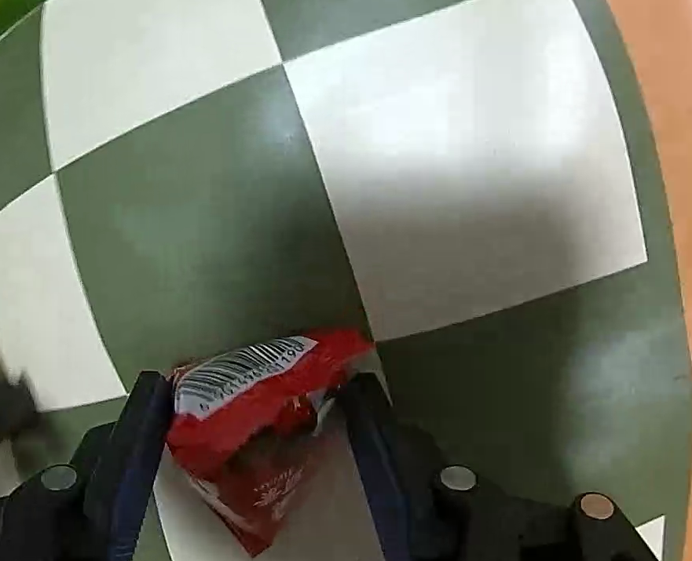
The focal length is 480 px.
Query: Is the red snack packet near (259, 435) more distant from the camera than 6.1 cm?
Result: Yes
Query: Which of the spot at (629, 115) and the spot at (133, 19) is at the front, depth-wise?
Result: I'd say the spot at (629, 115).
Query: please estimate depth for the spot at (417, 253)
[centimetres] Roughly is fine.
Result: Looks like 11 cm.
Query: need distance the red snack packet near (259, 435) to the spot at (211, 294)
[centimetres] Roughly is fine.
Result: About 4 cm, straight-line.
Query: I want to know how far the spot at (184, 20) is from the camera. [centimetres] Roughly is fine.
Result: The depth is 12 cm.
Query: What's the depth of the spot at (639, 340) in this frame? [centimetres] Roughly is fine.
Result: It's 10 cm away.
